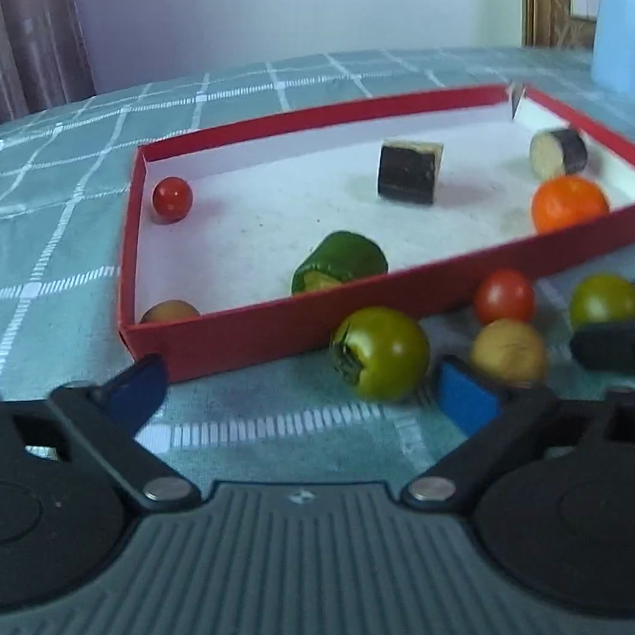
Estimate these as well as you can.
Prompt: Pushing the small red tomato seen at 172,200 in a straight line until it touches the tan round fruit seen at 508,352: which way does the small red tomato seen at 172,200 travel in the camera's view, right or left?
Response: Right.

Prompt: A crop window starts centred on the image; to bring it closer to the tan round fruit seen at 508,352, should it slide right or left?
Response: Right.

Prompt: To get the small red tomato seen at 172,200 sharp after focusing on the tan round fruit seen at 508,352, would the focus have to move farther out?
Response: Yes.

